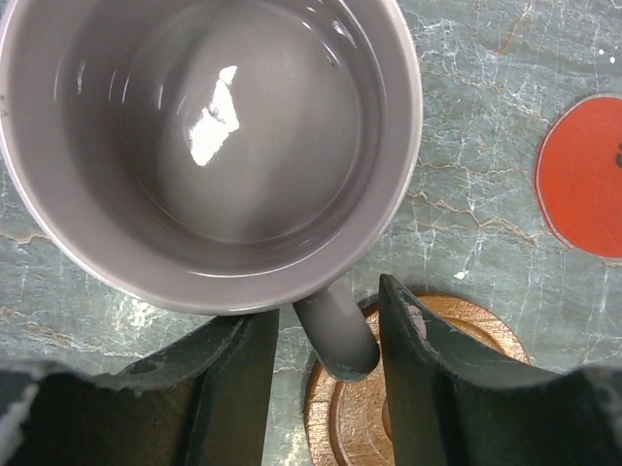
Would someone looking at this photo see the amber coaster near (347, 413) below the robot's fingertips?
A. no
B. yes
B
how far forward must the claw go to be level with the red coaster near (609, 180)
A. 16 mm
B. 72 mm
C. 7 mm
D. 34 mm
B
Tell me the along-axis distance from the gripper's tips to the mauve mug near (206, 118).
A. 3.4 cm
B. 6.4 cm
A
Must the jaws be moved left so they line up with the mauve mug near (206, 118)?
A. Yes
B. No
A
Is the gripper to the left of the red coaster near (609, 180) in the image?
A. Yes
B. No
A
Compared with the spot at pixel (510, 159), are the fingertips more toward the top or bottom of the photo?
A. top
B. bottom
B
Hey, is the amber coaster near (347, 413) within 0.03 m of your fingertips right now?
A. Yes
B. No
B
